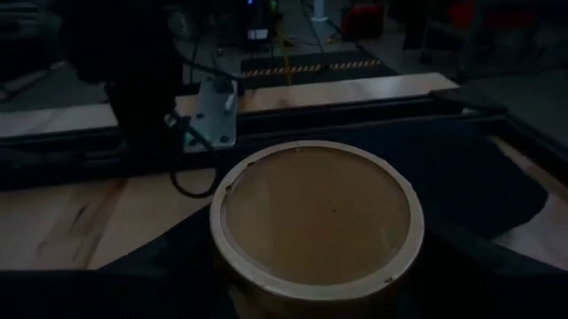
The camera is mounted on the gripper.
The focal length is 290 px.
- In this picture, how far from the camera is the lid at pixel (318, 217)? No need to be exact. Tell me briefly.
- 9 cm from the camera.
